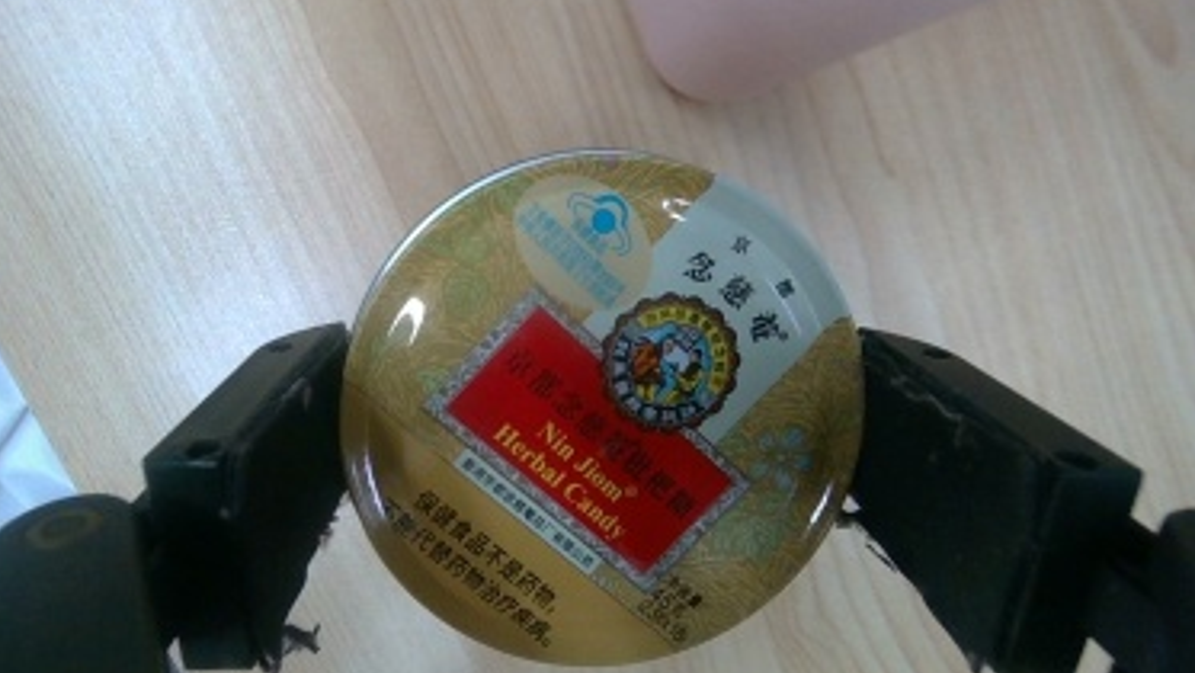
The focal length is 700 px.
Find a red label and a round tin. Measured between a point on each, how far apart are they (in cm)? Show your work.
Red label: at (632, 479), depth ≈ 8.6 cm
Round tin: at (603, 395), depth ≈ 8.4 cm
Gap across the image ≈ 1.1 cm
Depth gap = 8.6 − 8.4 = 0.2 cm
Straight-line distance = √(gap across the image² + depth gap²) = √(1.1² + 0.2²) = 1.1 cm
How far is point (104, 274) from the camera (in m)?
0.190
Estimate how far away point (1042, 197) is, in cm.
21.4
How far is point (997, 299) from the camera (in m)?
0.218
